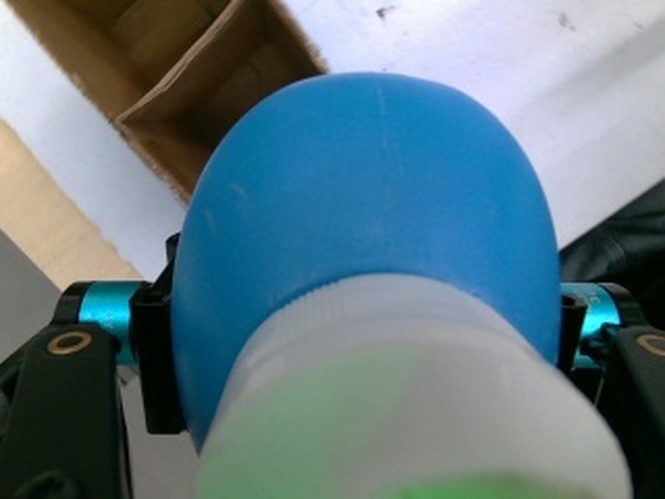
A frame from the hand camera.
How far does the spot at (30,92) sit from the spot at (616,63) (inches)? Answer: Approx. 19.1 in.
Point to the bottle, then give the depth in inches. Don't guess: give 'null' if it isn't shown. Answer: (364,250), 3.2 in
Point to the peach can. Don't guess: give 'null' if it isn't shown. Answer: null
